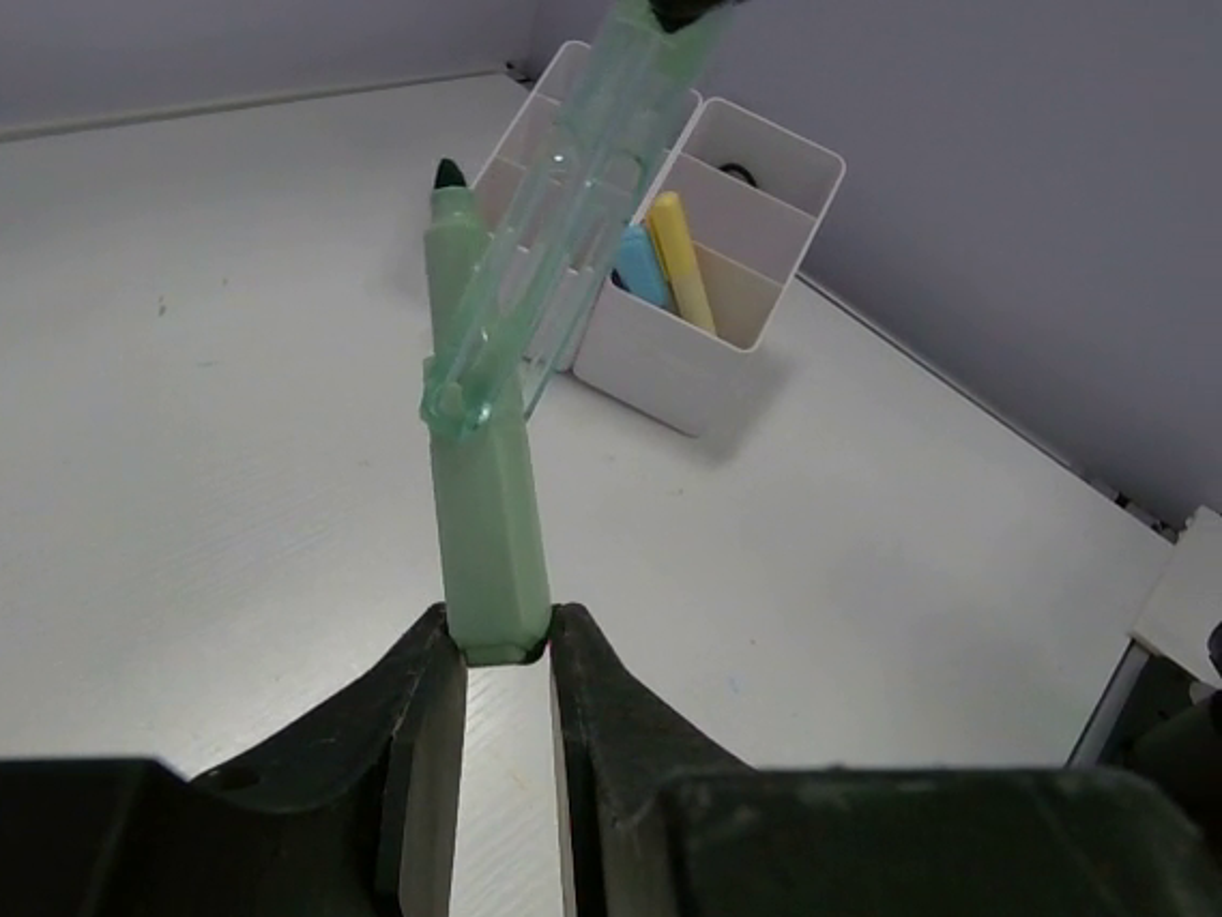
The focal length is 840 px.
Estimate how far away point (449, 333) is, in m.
0.126
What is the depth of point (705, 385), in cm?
48.4
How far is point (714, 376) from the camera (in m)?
0.476
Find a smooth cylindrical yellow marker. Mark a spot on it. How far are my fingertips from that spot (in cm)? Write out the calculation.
Where the fingertips would meet: pixel (507, 618), depth ≈ 14.9 cm
Smooth cylindrical yellow marker: pixel (671, 235), depth ≈ 44.8 cm
Forward = object depth − fingertip depth = 44.8 − 14.9 = 29.9 cm
Right of the fingertips ≈ 7.5 cm
Down from the fingertips ≈ -17.2 cm
Distance = √(forward² + right² + down²) = √(29.9² + 7.5² + (-17.2)²) = 35.3 cm
